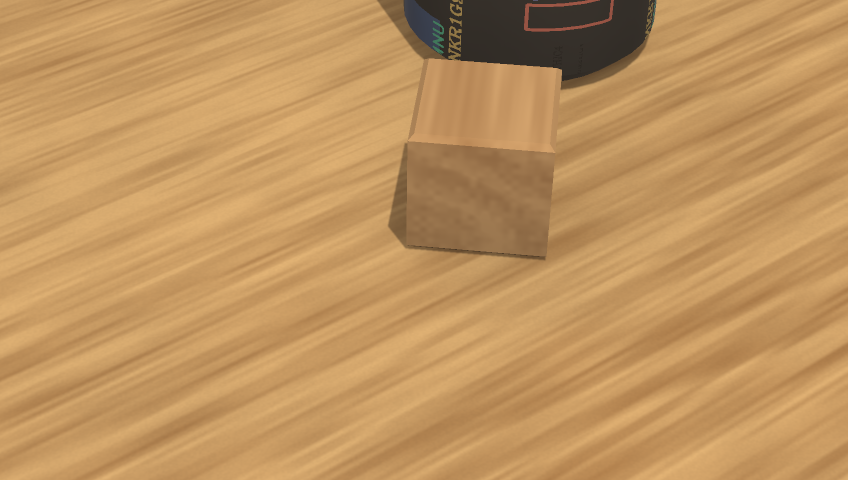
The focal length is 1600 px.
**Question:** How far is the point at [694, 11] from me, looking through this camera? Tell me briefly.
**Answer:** Approximately 0.466 metres.

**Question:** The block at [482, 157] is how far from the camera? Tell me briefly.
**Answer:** Approximately 0.362 metres.

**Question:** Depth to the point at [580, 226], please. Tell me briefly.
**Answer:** 0.390 metres, roughly.

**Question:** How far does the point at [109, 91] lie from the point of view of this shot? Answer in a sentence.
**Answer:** The depth is 0.430 metres.

